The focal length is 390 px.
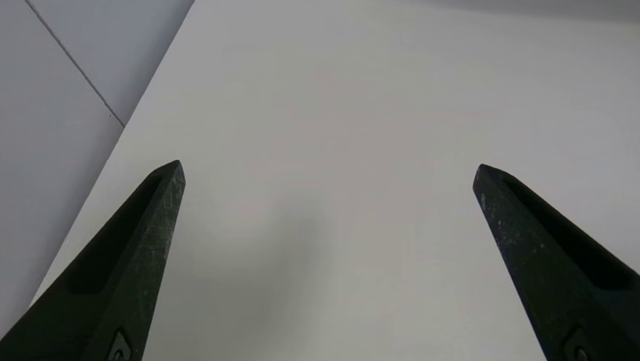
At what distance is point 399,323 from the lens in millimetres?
240

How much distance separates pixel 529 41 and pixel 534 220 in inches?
12.39

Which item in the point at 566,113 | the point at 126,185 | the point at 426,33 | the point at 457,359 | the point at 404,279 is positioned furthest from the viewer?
the point at 426,33

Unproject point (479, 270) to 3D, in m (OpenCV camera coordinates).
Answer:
(0.102, 0.058, 0.256)

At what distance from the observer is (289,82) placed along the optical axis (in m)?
0.334

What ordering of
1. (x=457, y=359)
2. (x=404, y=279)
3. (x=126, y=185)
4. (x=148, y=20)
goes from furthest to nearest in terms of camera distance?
(x=148, y=20) > (x=126, y=185) > (x=404, y=279) > (x=457, y=359)

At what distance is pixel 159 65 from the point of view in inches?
14.35

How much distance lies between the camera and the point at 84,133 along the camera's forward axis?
28.2cm

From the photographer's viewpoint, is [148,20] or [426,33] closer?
[148,20]

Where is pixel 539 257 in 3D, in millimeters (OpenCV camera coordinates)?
(50, 18, 92)

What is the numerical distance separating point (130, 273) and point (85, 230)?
0.232m

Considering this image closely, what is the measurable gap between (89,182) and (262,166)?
13.8 centimetres

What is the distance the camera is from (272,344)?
234 mm

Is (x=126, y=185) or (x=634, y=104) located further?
(x=634, y=104)

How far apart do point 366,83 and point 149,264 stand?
0.899ft

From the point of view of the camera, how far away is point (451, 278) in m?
0.253

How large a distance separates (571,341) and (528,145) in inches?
9.79

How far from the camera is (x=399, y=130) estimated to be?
1.011 feet

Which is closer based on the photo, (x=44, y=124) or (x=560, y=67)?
(x=44, y=124)

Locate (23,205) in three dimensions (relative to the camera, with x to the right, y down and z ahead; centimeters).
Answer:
(-19.3, 1.6, 24.1)

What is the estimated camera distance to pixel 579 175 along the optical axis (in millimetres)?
288

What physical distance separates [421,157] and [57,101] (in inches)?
10.17

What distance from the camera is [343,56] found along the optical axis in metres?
0.347
